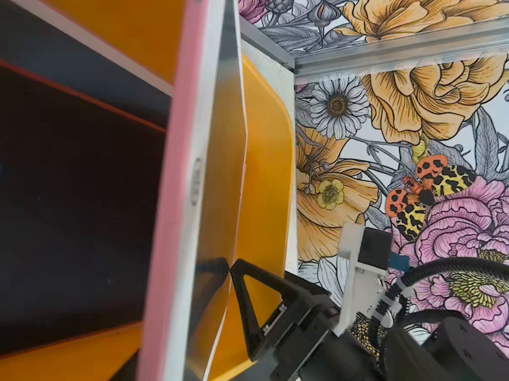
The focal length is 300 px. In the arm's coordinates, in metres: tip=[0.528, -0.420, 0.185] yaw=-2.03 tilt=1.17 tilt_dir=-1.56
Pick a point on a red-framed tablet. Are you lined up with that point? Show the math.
Red-framed tablet: pixel (28, 201)
Spot straight below the gripper: (25, 276)
Offset right in the image ≈ 0.002 m
Offset up in the image ≈ 0.038 m
Image right, in the arm's axes = (cos(yaw), sin(yaw)) = (cos(-2.03), sin(-2.03)) = (-0.443, -0.896)
Image up, in the arm's axes = (-sin(yaw), cos(yaw)) = (0.896, -0.443)
Move = offset right · image right + offset up · image up = 0.002 · (-0.443, -0.896) + 0.038 · (0.896, -0.443) = (0.033, -0.019) m
Goal = tip + move = (0.528, -0.420) + (0.033, -0.019) = (0.561, -0.439) m
Distance to move = √(0.033² + (-0.019)²) = 0.038 m
Lined up (within 0.02 m)? 0.038 ≥ 0.02, so no
